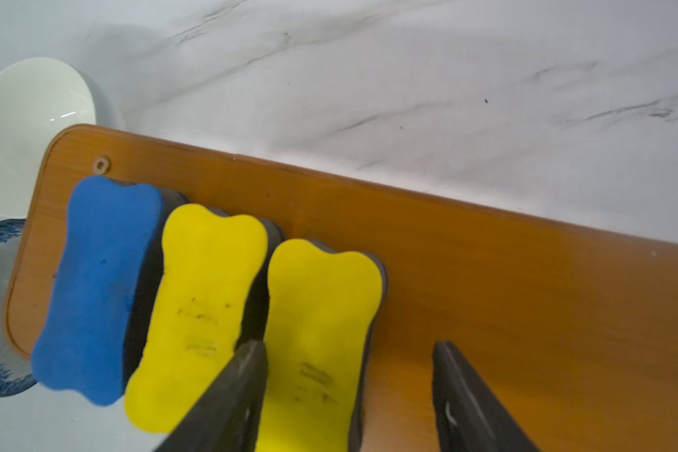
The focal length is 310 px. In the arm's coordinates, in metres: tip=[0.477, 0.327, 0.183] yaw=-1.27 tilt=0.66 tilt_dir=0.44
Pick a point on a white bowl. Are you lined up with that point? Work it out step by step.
White bowl: pixel (36, 98)
Where the gripper would land if lowered vertically: (351, 359)
Error right in the image ≈ -0.322 m
Error up in the image ≈ 0.159 m
Image right, in the arm's axes = (cos(yaw), sin(yaw)) = (cos(-1.27), sin(-1.27)) = (0.296, -0.955)
Image up, in the arm's axes = (-sin(yaw), cos(yaw)) = (0.955, 0.296)
Move = error right × image right + error up × image up = -0.322 × (0.296, -0.955) + 0.159 × (0.955, 0.296) = (0.057, 0.355) m
Goal = tip + move = (0.477, 0.327) + (0.057, 0.355) = (0.534, 0.682) m
Length of the move = √(0.057² + 0.355²) = 0.360 m
Lined up (within 0.02 m)? 0.360 ≥ 0.02, so no
